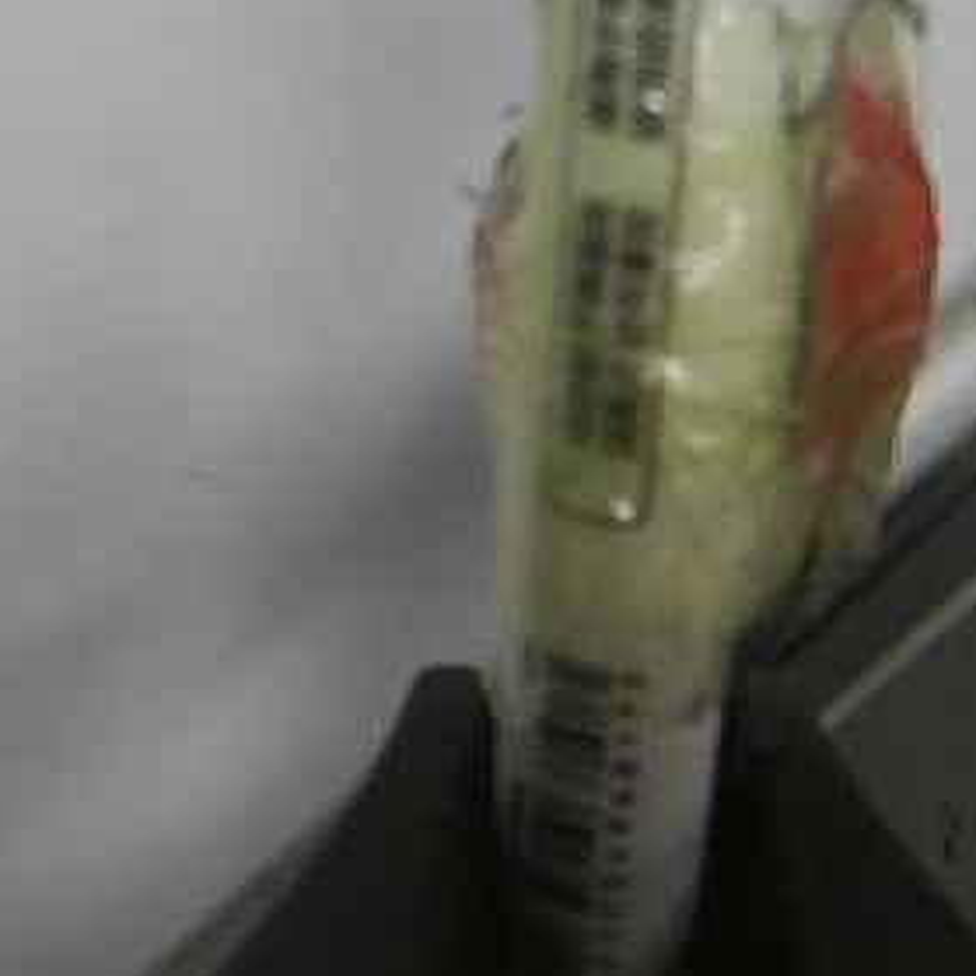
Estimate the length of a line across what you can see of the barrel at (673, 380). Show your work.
Physical size ≈ 2.6 cm
Edge pixels: (485, 377), (912, 385)
Size in the image = √((912 - 485)² + (385 - 377)²) = 427 px
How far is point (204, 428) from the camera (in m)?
0.177
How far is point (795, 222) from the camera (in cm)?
8.6
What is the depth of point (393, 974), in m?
0.077
